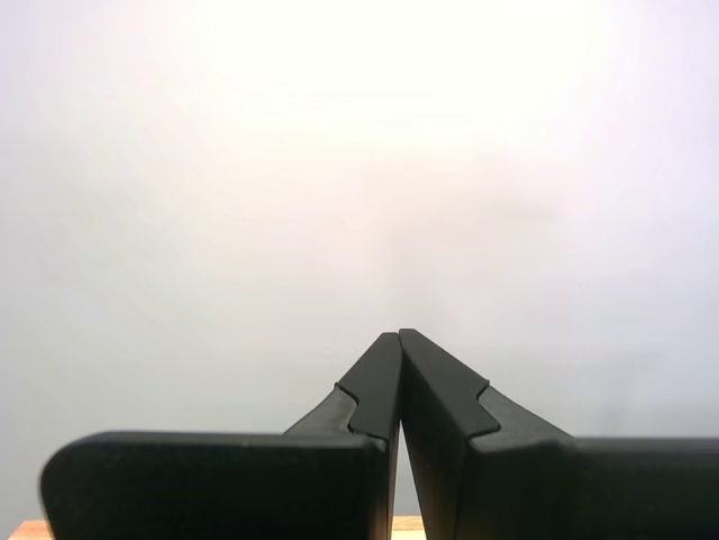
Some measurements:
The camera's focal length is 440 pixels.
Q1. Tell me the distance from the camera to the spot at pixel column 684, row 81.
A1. From the viewpoint of this photo, the spot at pixel column 684, row 81 is 855mm away.

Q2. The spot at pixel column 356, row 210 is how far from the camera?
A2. The spot at pixel column 356, row 210 has a depth from the camera of 887mm.

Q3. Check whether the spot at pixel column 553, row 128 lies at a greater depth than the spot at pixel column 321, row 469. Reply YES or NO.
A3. YES.

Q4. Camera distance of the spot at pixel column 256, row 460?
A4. The image puts the spot at pixel column 256, row 460 at a depth of 35mm.

